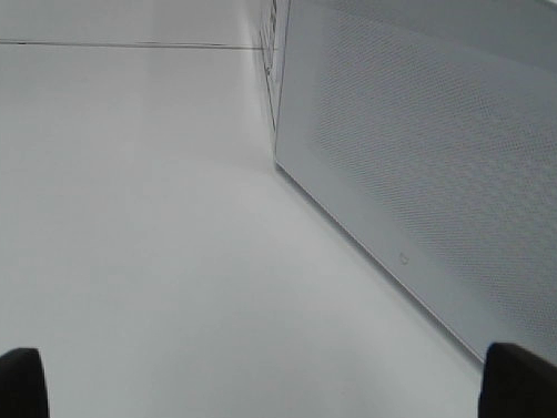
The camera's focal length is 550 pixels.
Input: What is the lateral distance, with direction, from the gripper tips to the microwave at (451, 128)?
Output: right by 11.8 centimeters
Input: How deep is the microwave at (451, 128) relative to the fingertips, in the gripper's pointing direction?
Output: 24.0 centimeters
